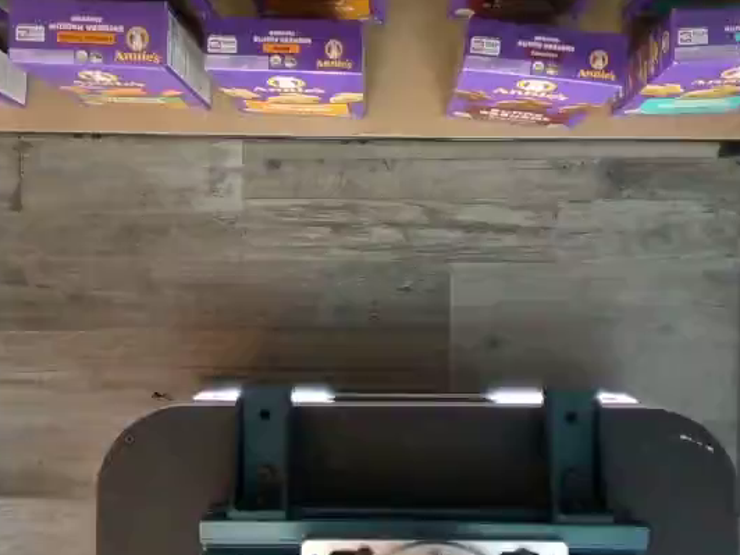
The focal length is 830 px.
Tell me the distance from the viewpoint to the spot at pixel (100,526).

In camera coordinates, the spot at pixel (100,526) has a depth of 0.672 meters.

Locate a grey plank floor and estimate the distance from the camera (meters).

(319,266), 1.005 meters

